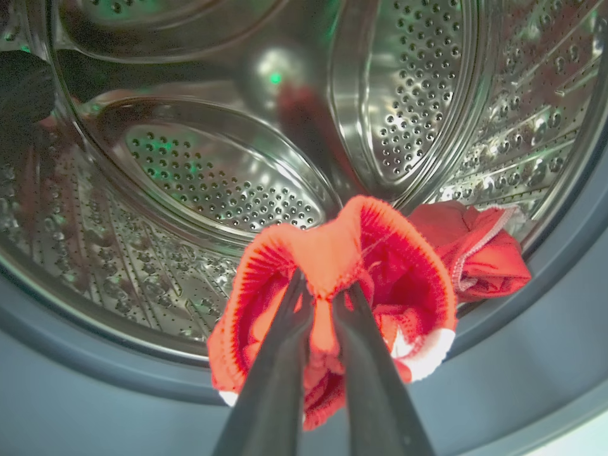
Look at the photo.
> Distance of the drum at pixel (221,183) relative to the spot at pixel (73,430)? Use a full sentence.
The distance separating the spot at pixel (73,430) and the drum at pixel (221,183) is roughly 304 millimetres.
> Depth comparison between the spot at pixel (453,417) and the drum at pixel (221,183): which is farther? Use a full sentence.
Out of the spot at pixel (453,417) and the drum at pixel (221,183), the one further from the camera is the drum at pixel (221,183).
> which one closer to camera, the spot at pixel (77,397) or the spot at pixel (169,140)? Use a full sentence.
Of the spot at pixel (77,397) and the spot at pixel (169,140), the one in front from the camera's view is the spot at pixel (77,397).
